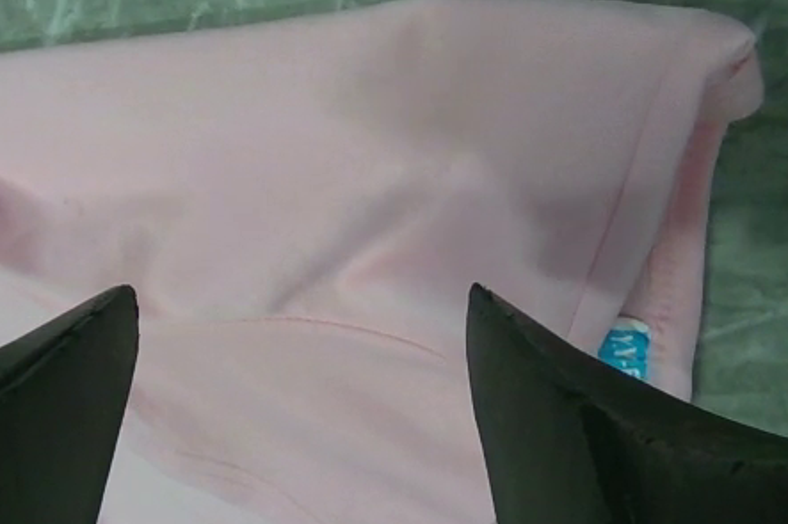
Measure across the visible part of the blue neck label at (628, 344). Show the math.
Physical size ≈ 1.1 cm
Opposite edges: (609, 335), (648, 355)
Apparent size = √((648 − 609)² + (355 − 335)²) = 44 px
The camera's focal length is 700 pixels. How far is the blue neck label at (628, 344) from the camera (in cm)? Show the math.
Distance from the camera = focal length × physical size / apparent size = 700 × 1.1 / 44 = 17.5 cm
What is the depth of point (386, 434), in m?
0.24
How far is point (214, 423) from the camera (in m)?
0.28
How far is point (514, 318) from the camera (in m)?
0.12
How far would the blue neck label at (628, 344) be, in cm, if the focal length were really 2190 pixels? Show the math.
Distance from the camera = focal length × physical size / apparent size = 2190 × 1.1 / 44 = 54.8 cm
